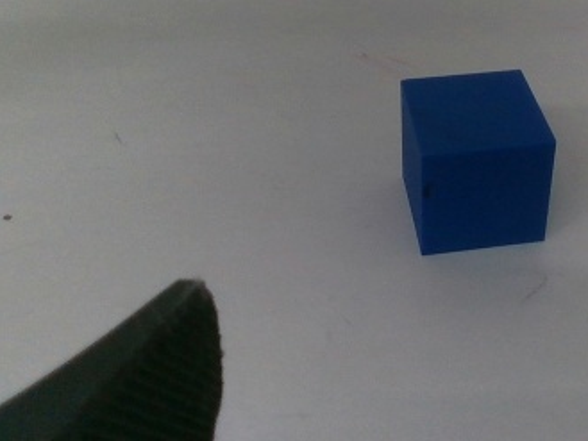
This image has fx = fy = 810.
Euclidean distance to the blue cube from fingertips (millimeters): 172
